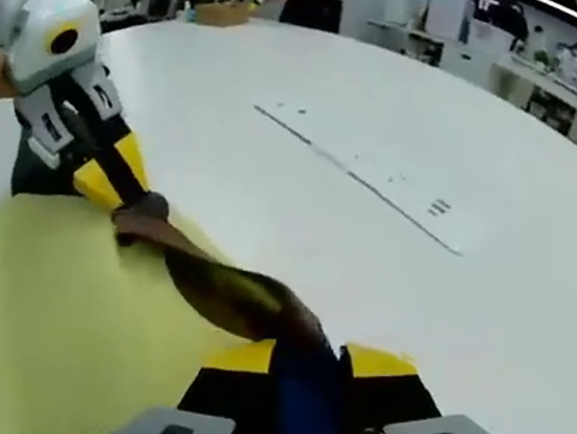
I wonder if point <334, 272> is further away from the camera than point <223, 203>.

No.

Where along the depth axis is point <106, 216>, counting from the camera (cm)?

About 18.8 centimeters.

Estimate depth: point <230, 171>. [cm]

About 24.8 centimeters.

